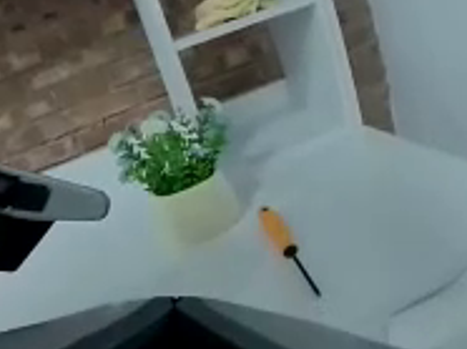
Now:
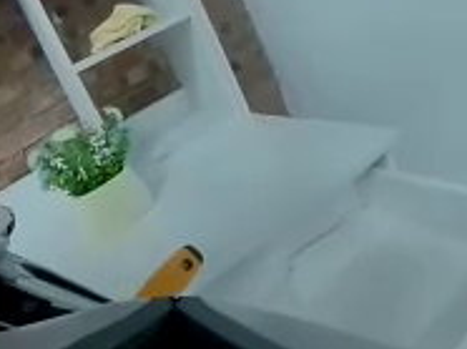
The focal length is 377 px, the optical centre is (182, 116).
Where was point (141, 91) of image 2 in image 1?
[239, 74]
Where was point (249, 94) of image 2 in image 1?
[363, 101]
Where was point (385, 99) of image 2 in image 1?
out of view
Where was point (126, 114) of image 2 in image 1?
[222, 101]
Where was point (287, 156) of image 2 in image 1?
[408, 195]
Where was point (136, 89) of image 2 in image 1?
[234, 71]
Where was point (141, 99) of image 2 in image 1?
[237, 82]
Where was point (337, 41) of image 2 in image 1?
out of view
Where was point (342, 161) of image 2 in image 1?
out of view
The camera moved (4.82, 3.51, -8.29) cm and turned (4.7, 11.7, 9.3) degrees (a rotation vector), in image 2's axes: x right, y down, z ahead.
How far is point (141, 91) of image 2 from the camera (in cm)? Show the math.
Match in image 1: (239, 74)
Lens distortion: small
With the camera's turn undone = (239, 74) rotated by (-4.7, -11.7, -9.3) degrees = (157, 103)
Parallax in x = 157 - 141 = 16 px
Pixels from centre = 157 - 182 = -25 px
Depth = (focal length × move right - pixels from centre × move ahead) / parallax = (377 × 4.82 - (-25) × (-8.29)) / 16 = (1817.14 - 207.25) / 16 = 1609.89 / 16 = 100.6 cm
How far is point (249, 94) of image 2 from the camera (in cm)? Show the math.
Match in image 1: (363, 101)
Lens distortion: too large to triangulate
Estimated depth ≈ 115.1 cm
